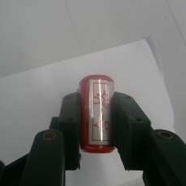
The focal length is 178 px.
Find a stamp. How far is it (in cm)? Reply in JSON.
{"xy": [96, 118], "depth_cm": 9.4}
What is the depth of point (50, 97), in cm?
14.3
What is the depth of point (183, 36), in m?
0.158
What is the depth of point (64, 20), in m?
0.157
